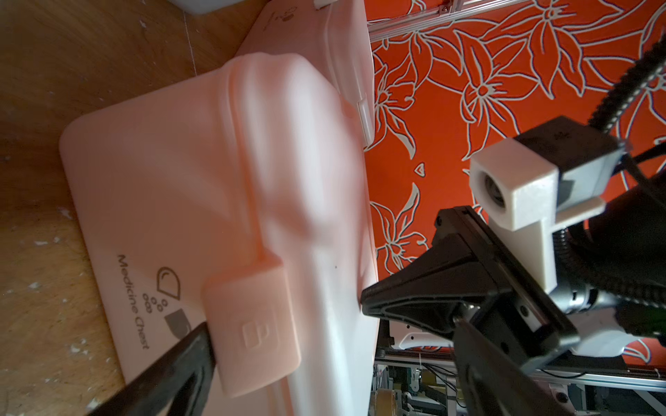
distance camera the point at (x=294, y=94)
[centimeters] About 9.5 centimeters.
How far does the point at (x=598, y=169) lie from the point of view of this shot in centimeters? About 10.1 centimeters.
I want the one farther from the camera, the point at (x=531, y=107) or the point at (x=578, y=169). The point at (x=531, y=107).
